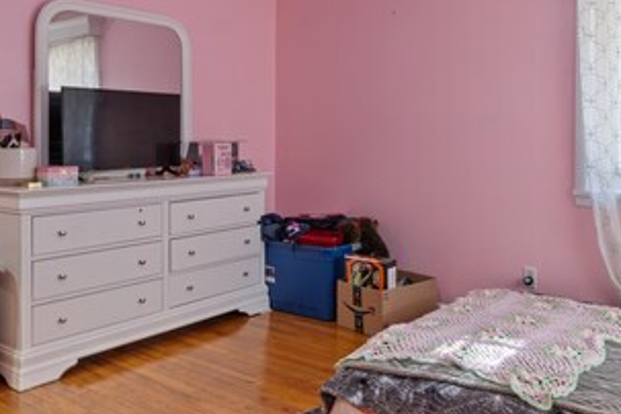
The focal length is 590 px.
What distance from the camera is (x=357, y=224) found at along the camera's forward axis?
12.9ft

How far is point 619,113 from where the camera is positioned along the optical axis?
112 inches

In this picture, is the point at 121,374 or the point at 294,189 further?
the point at 294,189

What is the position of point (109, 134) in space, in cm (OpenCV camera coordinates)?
(-116, -45, 358)

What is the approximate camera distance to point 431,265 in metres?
3.81

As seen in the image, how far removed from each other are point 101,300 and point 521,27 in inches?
107

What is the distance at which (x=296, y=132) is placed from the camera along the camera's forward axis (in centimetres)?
449

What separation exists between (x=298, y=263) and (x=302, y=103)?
125 centimetres

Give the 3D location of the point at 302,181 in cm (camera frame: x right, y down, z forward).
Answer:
(-4, -21, 450)

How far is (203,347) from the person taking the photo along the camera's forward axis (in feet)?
11.4

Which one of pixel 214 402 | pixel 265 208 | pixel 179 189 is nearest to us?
pixel 214 402

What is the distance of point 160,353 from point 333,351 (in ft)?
3.02

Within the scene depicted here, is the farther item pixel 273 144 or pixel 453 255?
pixel 273 144

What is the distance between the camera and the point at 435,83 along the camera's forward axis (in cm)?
363

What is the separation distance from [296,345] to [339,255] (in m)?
0.63

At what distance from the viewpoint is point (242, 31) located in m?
4.28

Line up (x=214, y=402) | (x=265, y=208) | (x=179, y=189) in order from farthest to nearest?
(x=265, y=208), (x=179, y=189), (x=214, y=402)

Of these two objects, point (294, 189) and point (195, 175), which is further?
point (294, 189)

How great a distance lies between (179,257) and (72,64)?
1.25 m

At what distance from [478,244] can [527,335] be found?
1.07m

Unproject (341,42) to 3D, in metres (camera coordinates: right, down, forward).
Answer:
(0.23, -1.20, 4.11)

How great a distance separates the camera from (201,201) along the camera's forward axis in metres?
3.68

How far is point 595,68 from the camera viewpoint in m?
2.88
